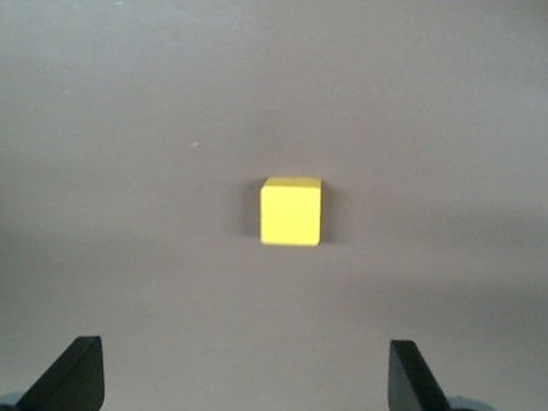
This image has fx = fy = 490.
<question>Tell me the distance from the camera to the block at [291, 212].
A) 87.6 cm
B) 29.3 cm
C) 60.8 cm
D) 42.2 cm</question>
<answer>D)</answer>
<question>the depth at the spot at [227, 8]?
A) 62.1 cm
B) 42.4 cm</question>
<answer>B)</answer>
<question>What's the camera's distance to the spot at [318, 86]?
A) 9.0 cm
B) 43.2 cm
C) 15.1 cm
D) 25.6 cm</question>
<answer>B)</answer>
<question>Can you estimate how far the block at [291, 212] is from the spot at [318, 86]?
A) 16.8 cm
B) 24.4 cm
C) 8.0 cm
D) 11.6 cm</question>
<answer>D)</answer>
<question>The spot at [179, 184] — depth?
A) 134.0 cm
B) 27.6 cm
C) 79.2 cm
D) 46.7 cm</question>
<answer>D)</answer>
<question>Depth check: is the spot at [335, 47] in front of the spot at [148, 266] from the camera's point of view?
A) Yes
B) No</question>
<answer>A)</answer>
